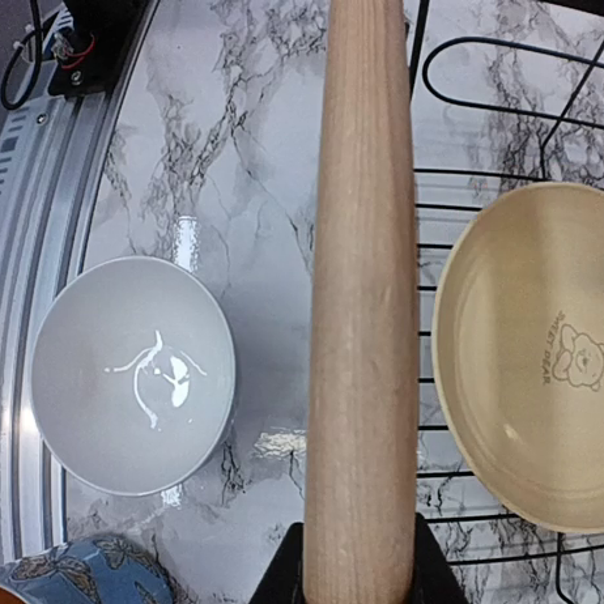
Question: In the image, does the patterned mug @ [94, 582] appear up or down from the white bowl @ [132, 378]?
Answer: down

Question: Which way must the white bowl @ [132, 378] move, left or right in the image, to line up with the gripper?
Answer: right

Question: Seen in the photo, is the cream plate @ [574, 371] positioned left or right of the patterned mug @ [94, 582]?
Answer: right

Question: Is the cream plate @ [574, 371] supposed to come closer to the camera or go farther from the camera to get to the patterned mug @ [94, 582]?
Answer: closer

Question: If the patterned mug @ [94, 582] stays put, does the white bowl @ [132, 378] need a nudge closer to the camera or farther from the camera to meet it?
Answer: closer

Question: Where is the cream plate @ [574, 371] vertically in the frame compared to the patterned mug @ [94, 582], up or down?
Answer: up

